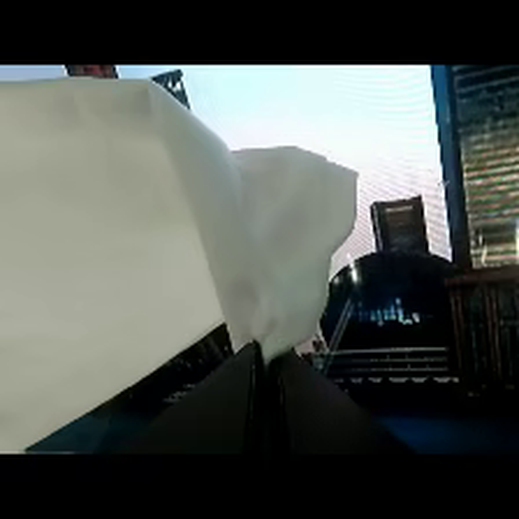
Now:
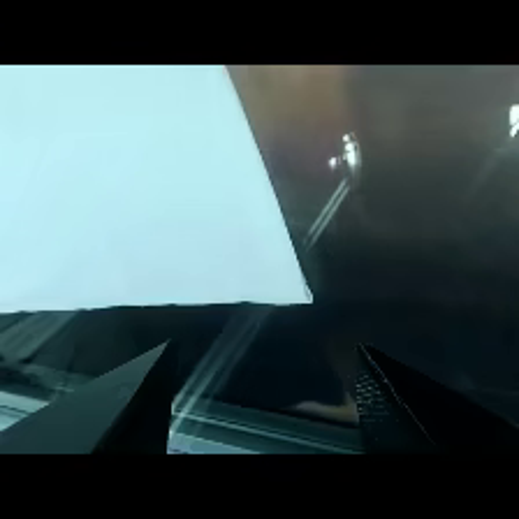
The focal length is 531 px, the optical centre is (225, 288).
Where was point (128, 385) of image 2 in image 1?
on the gripper
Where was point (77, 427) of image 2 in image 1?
on the gripper
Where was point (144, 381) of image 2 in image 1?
on the gripper
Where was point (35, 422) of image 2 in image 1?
on the gripper
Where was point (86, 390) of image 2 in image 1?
on the gripper
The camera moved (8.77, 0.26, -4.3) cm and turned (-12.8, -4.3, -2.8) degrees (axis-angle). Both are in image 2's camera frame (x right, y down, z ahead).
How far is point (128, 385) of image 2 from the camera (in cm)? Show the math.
Same point in image 1: it moves with the camera, so can't triangulate
Estimated depth ≈ 13.7 cm
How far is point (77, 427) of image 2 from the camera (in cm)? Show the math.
Same point in image 1: it moves with the camera, so can't triangulate
Estimated depth ≈ 11.4 cm
